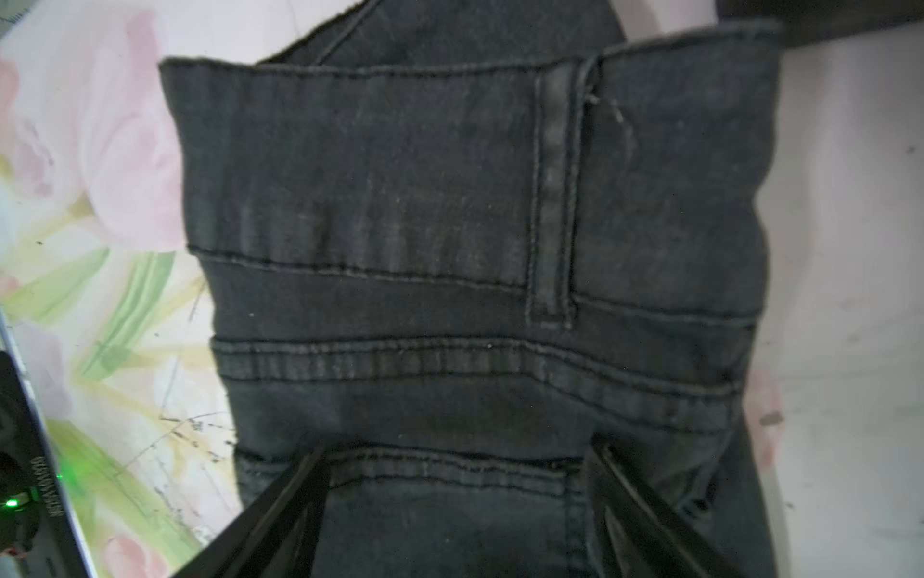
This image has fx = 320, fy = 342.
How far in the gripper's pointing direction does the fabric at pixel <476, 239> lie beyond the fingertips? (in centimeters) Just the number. 2.5
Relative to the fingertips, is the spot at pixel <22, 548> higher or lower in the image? lower
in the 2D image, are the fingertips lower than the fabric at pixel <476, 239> yes
